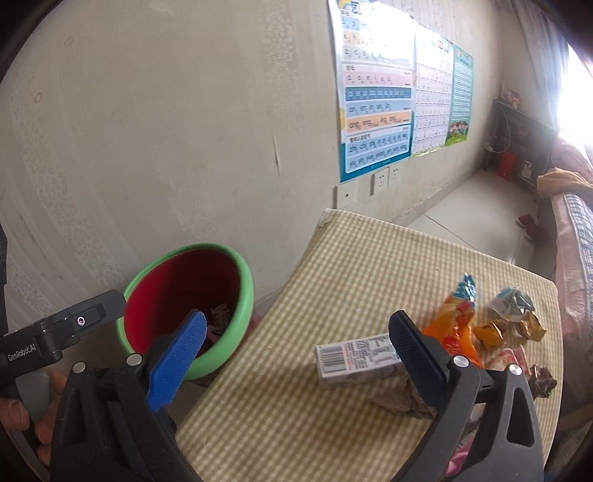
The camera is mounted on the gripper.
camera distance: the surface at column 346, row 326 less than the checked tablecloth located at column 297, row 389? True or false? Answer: false
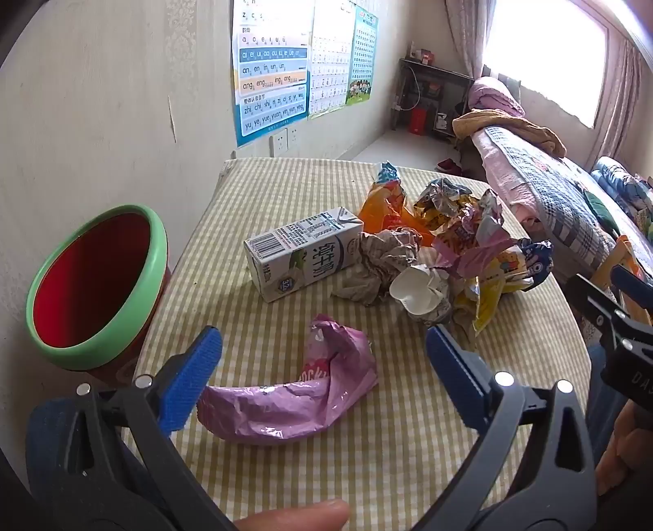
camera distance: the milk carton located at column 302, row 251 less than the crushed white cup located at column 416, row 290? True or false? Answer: false
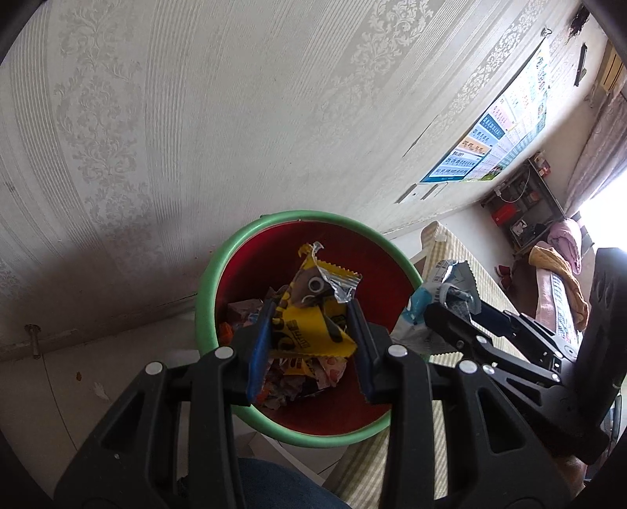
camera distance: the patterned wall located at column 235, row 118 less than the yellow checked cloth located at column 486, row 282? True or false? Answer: true
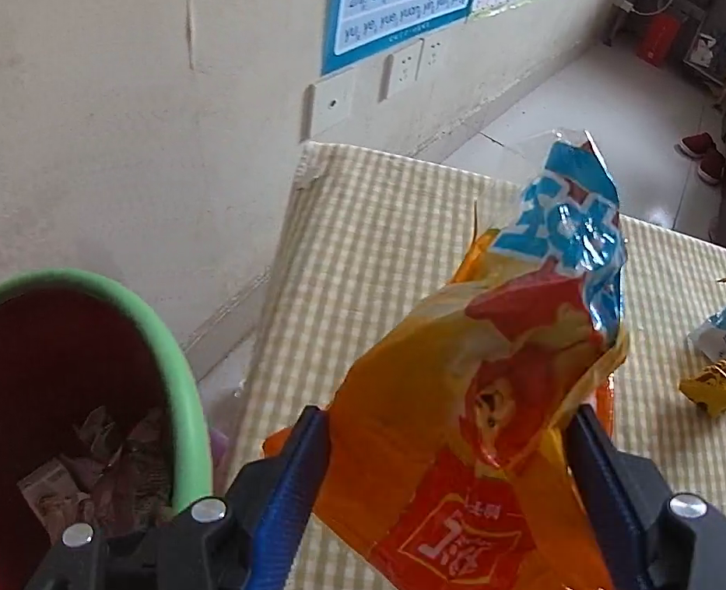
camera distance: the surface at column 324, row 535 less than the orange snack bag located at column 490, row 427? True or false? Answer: false
